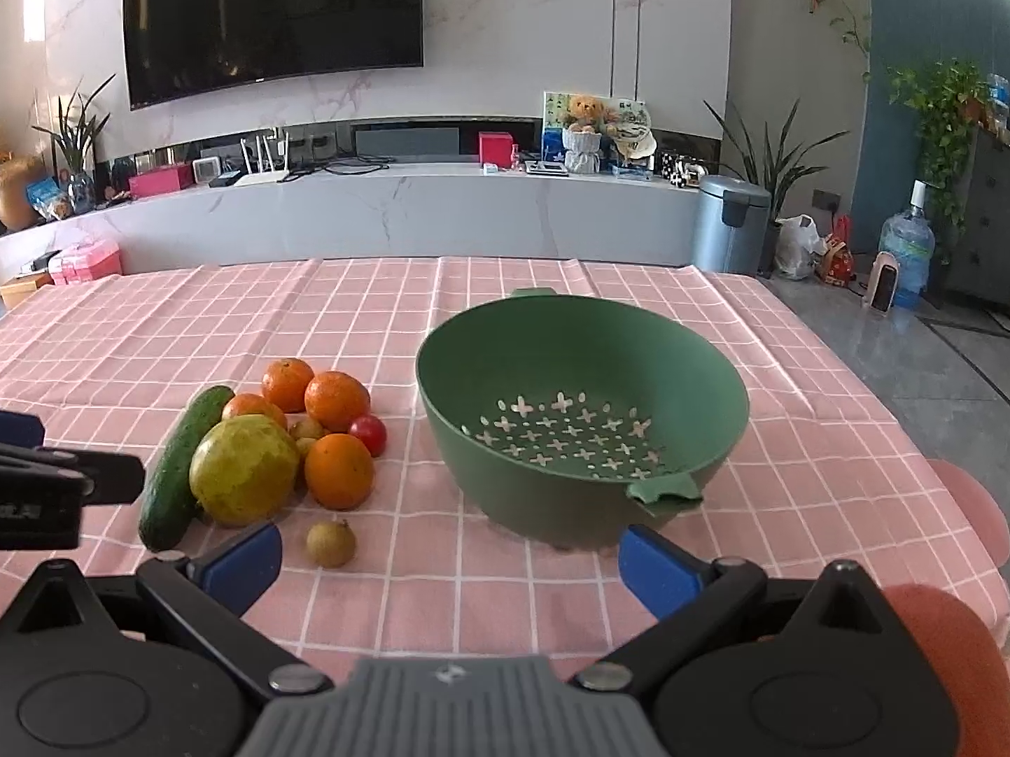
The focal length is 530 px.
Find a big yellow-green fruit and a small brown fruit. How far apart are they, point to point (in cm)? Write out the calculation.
Big yellow-green fruit: pixel (244, 470), depth ≈ 26.5 cm
Small brown fruit: pixel (330, 543), depth ≈ 26.2 cm
Offset across the image ≈ 6.1 cm
Depth offset = 26.5 - 26.2 = 0.3 cm
Distance = √(offset across the image² + depth offset²) = √(6.1² + 0.3²) = 6.1 cm
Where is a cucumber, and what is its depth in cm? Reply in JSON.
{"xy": [185, 467], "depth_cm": 28.8}
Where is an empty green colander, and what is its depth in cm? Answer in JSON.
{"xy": [531, 498], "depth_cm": 23.3}
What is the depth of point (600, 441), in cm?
35.7
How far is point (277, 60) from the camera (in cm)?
152.2
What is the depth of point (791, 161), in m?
1.611
